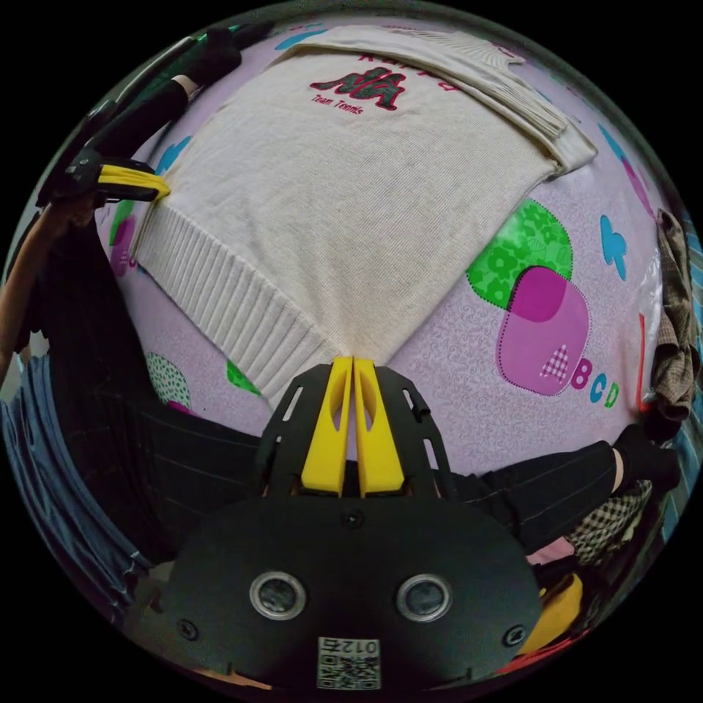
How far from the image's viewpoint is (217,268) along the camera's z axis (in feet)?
0.516

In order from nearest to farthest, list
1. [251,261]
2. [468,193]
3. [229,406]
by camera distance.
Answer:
[468,193] < [251,261] < [229,406]

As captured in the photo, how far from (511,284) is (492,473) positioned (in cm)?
18.4

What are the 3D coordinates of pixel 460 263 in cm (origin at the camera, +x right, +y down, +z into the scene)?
(7.8, -6.8, 12.8)

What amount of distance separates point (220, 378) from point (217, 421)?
58mm

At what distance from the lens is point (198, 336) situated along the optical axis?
0.180 metres

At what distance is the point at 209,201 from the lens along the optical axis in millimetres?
143

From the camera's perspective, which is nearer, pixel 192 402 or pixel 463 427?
pixel 463 427

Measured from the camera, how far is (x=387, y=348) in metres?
0.150

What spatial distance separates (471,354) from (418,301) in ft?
0.200

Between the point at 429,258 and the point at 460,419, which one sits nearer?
the point at 429,258

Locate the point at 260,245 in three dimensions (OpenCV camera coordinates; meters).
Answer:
(-0.078, -0.095, 0.150)

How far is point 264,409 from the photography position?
189 millimetres

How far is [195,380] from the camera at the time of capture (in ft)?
0.636

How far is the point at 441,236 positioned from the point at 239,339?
0.186 meters

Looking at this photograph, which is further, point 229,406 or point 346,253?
point 229,406

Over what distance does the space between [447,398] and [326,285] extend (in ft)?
0.436

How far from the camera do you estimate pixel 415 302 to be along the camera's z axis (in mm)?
139

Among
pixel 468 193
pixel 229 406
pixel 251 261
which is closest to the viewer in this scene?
pixel 468 193

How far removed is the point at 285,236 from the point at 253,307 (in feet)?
0.211

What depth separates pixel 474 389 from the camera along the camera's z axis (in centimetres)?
15.4

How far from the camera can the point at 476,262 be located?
12.9cm

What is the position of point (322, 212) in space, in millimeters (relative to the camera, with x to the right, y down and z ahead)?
(-23, -111, 135)
